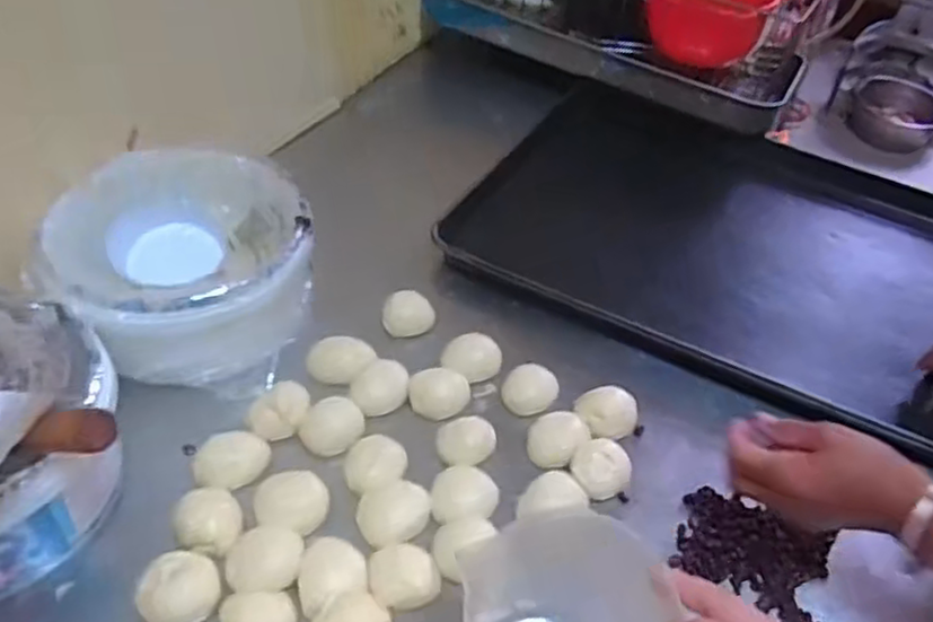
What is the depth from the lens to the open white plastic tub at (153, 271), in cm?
67.8
